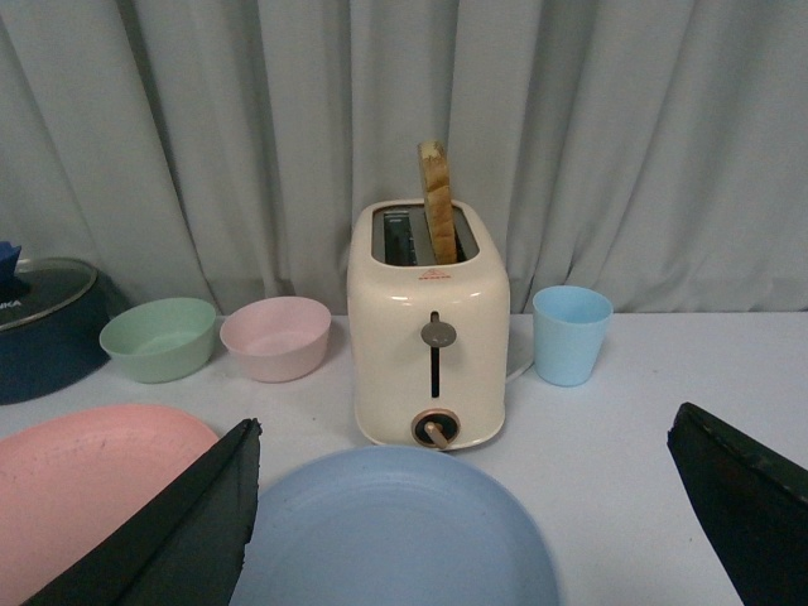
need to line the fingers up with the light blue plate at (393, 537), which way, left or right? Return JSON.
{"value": "left"}
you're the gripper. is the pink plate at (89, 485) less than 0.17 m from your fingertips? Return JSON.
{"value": false}
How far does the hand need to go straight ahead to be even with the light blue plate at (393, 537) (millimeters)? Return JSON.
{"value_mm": 153}
